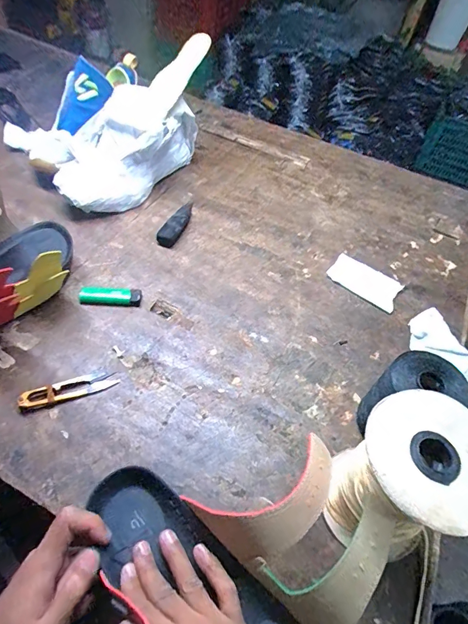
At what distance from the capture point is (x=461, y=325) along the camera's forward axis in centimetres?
54.4

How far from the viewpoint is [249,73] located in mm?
1836

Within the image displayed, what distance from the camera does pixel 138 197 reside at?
2.088ft

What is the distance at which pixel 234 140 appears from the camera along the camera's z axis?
0.81m

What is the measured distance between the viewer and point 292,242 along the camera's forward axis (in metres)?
0.62

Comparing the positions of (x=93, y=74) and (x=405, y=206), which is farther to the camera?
(x=405, y=206)

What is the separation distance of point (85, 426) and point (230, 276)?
289mm

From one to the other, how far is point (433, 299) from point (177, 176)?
490 mm

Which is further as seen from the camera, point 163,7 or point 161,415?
point 163,7

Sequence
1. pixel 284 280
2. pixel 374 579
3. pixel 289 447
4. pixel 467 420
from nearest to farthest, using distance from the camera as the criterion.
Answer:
pixel 374 579
pixel 467 420
pixel 289 447
pixel 284 280

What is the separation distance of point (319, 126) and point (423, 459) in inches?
79.10

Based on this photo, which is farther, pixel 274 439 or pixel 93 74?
pixel 93 74

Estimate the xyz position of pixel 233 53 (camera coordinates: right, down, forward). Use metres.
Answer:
(-0.002, -1.264, 1.838)

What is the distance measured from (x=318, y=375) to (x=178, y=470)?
204 mm

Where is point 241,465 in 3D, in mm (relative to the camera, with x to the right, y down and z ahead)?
(8, 163, 399)

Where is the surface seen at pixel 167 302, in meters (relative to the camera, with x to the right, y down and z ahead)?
(-0.093, -0.014, 0.526)

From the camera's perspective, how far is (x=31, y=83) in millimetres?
851

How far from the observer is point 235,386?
45.6 cm

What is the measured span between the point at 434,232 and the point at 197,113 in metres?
0.56

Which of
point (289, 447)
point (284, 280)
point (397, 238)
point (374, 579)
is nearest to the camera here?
point (374, 579)

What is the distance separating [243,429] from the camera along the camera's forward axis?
425mm

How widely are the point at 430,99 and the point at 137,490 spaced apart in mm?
2197

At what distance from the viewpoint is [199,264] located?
578 mm
